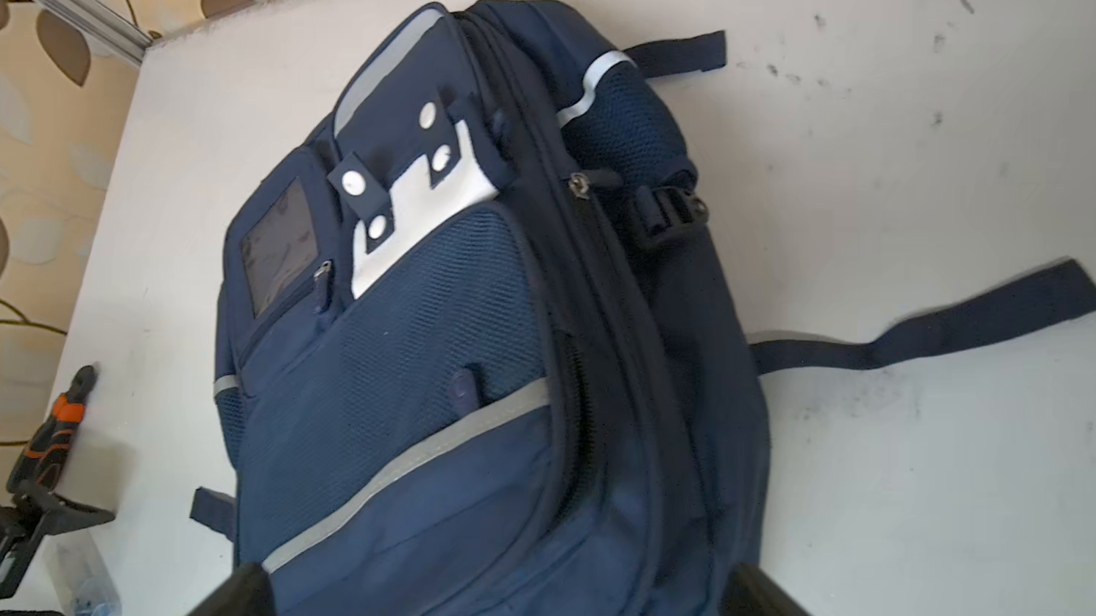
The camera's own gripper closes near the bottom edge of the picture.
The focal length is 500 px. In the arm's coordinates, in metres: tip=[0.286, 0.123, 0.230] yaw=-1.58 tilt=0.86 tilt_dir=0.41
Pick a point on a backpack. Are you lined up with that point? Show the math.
Backpack: at (463, 415)
Where the gripper would land if lowered vertically: (604, 544)
Gap right in the picture ≈ -0.050 m
Gap up in the picture ≈ 0.044 m
Picture right, in the arm's axes = (cos(yaw), sin(yaw)) = (cos(-1.58), sin(-1.58)) = (-0.009, -1.000)
Picture up, in the arm's axes = (-sin(yaw), cos(yaw)) = (1.000, -0.009)
Move = gap right × picture right + gap up × picture up = -0.050 × (-0.009, -1.000) + 0.044 × (1.000, -0.009) = (0.044, 0.050) m
New position = tip + move = (0.286, 0.123) + (0.044, 0.050) = (0.330, 0.173) m
Distance to move = √(0.044² + 0.050²) = 0.067 m
Lined up (within 0.02 m)? 0.067 ≥ 0.02, so no
